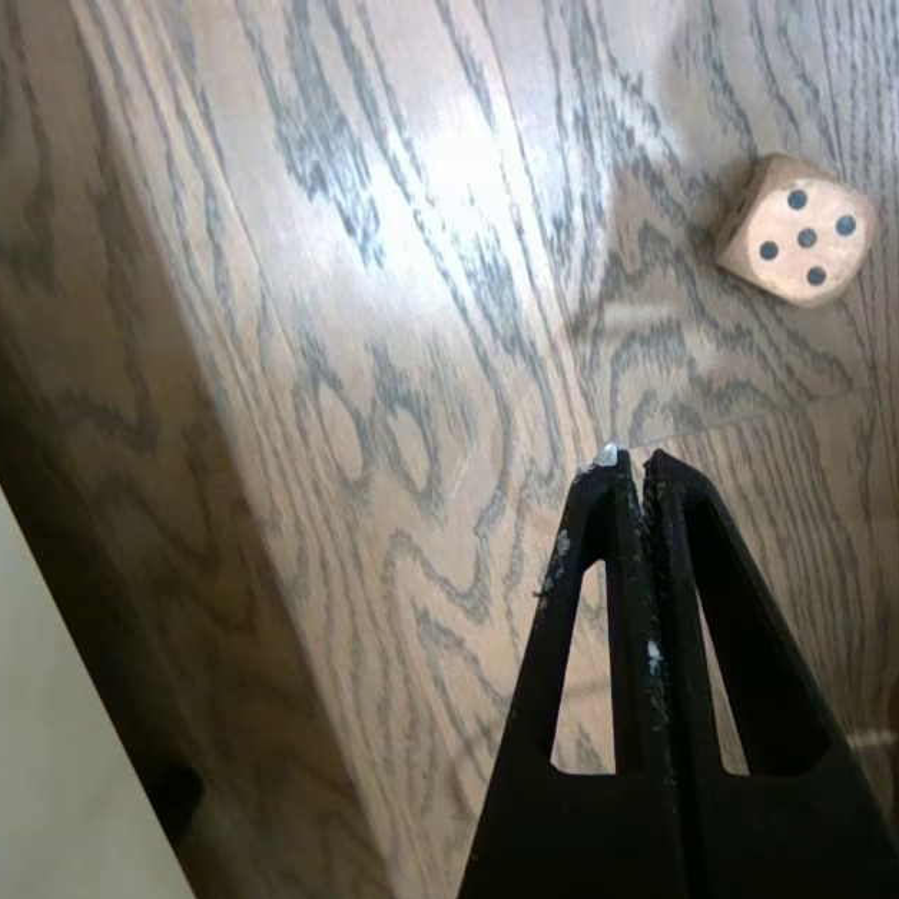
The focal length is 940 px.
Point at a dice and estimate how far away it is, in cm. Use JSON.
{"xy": [796, 234], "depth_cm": 35.8}
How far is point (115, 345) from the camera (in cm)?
43.6
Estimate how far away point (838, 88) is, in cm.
38.3
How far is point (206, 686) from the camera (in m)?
0.515
